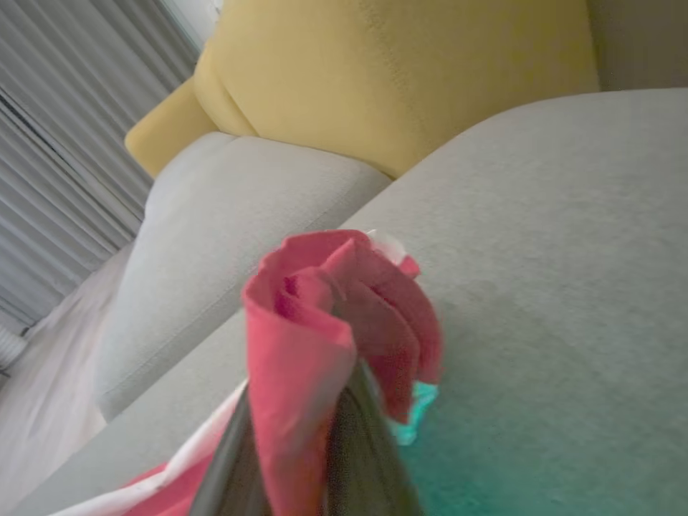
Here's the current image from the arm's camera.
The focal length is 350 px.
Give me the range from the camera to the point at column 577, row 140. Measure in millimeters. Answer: 268 millimetres
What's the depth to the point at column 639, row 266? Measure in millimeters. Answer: 166 millimetres
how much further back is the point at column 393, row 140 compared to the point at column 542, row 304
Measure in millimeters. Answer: 334 millimetres
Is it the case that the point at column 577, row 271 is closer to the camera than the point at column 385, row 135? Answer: Yes
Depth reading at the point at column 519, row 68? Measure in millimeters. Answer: 473 millimetres
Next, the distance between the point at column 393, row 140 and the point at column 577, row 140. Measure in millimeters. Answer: 271 millimetres
